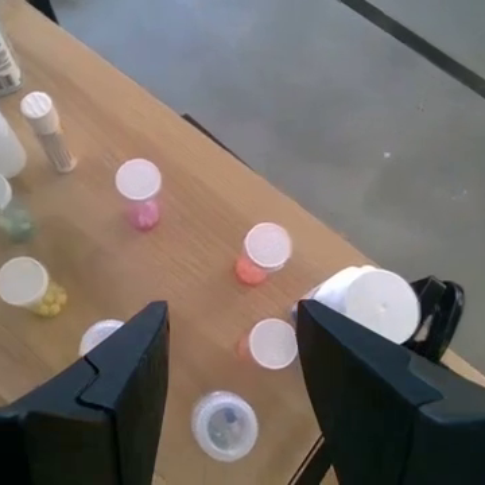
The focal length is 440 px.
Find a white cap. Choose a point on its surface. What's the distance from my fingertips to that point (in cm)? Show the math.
Where the fingertips would meet: pixel (240, 317), depth ≈ 10.9 cm
White cap: pixel (224, 425), depth ≈ 21.9 cm
Ahead = object depth - fingertip depth = 21.9 - 10.9 = 11.0 cm
Right of the fingertips ≈ 0.2 cm
Down from the fingertips ≈ 7.3 cm
Straight-line distance = √(ahead² + right² + down²) = √(11.0² + 0.2² + 7.3²) = 13.2 cm
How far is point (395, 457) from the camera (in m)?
0.07
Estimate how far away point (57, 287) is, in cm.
29.1
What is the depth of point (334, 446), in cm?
8.5
